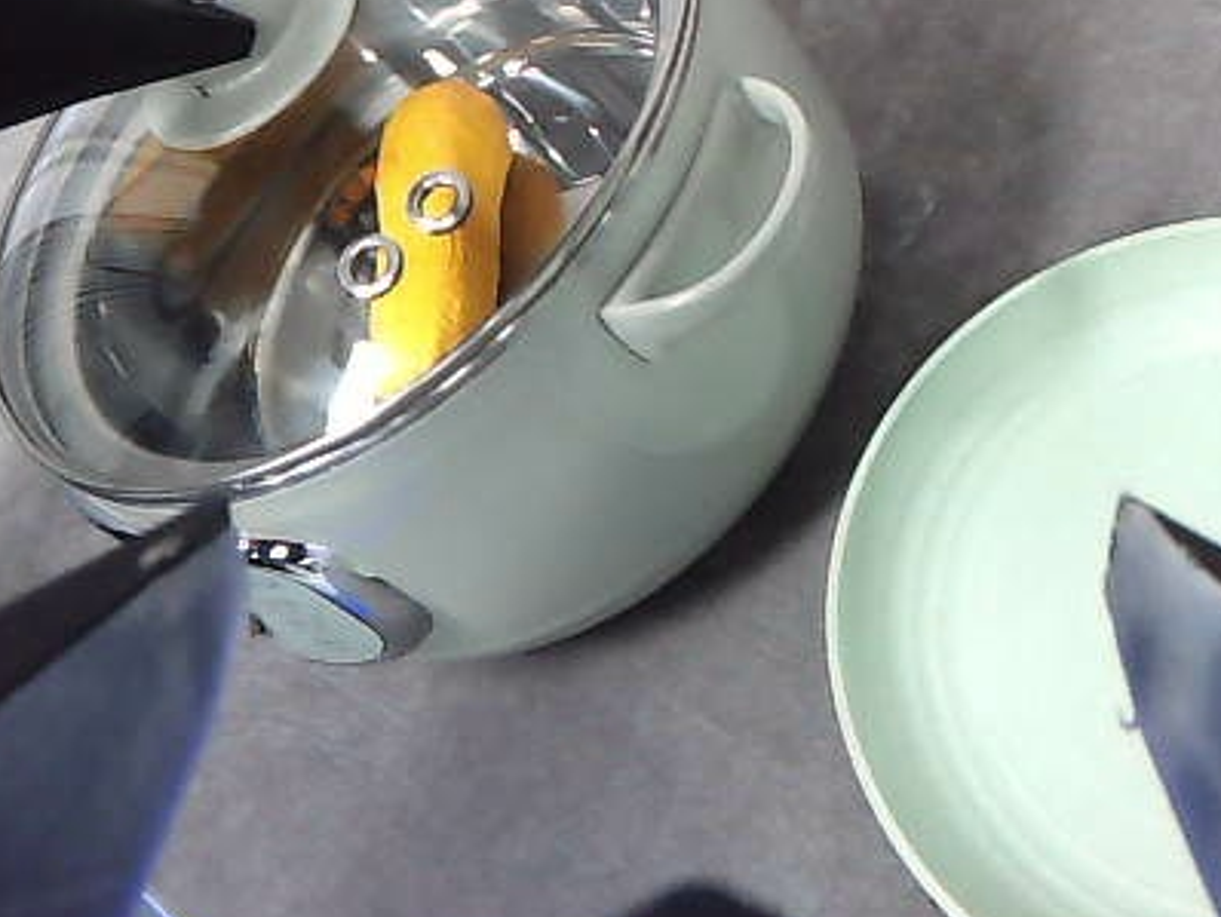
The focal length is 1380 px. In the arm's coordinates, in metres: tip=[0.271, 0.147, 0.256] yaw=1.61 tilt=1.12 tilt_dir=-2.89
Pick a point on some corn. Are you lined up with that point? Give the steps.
Corn: at (443, 234)
Spot straight below the gripper: below the picture
Gap right in the picture ≈ -0.135 m
Gap up in the picture ≈ 0.200 m
Picture right, in the arm's axes = (cos(yaw), sin(yaw)) = (cos(1.61), sin(1.61)) = (-0.039, 0.999)
Picture up, in the arm's axes = (-sin(yaw), cos(yaw)) = (-0.999, -0.039)
Move = gap right × picture right + gap up × picture up = -0.135 × (-0.039, 0.999) + 0.200 × (-0.999, -0.039) = (-0.195, -0.143) m
Target = tip + move = (0.271, 0.147) + (-0.195, -0.143) = (0.076, 0.004) m
Distance to move = √((-0.195)² + (-0.143)²) = 0.242 m
Lined up (within 0.02 m)? 0.242 ≥ 0.02, so no
